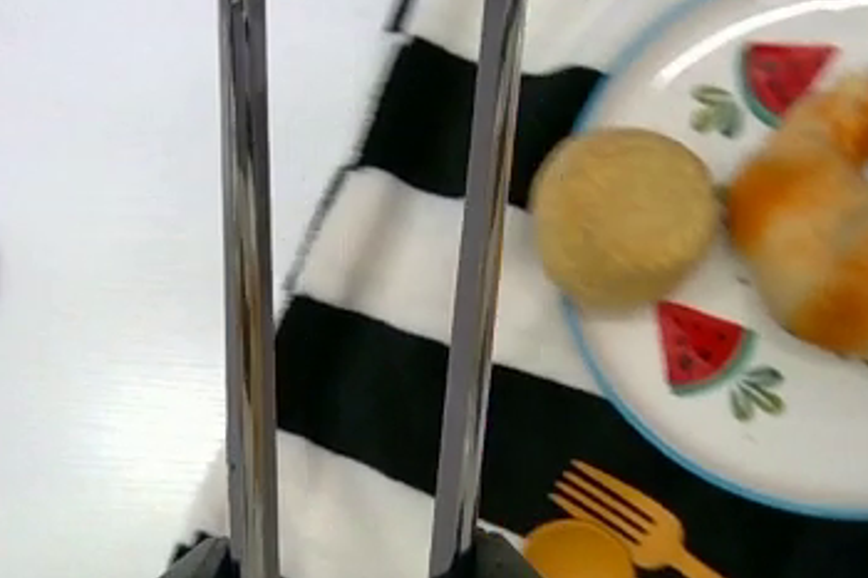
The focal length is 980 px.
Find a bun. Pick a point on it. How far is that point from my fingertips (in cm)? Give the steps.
Where the fingertips would meet: at (354, 553), depth ≈ 14.9 cm
Bun: at (626, 214), depth ≈ 33.8 cm
Forward = object depth - fingertip depth = 33.8 - 14.9 = 18.9 cm
Right of the fingertips ≈ 8.7 cm
Down from the fingertips ≈ -9.2 cm
Distance = √(forward² + right² + down²) = √(18.9² + 8.7² + (-9.2)²) = 22.7 cm
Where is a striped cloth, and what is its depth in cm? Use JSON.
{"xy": [584, 445], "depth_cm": 36.4}
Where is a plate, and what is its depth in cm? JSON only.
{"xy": [832, 445], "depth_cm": 34.2}
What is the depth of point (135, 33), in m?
0.45
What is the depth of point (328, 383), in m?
0.39
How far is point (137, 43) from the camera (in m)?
0.45
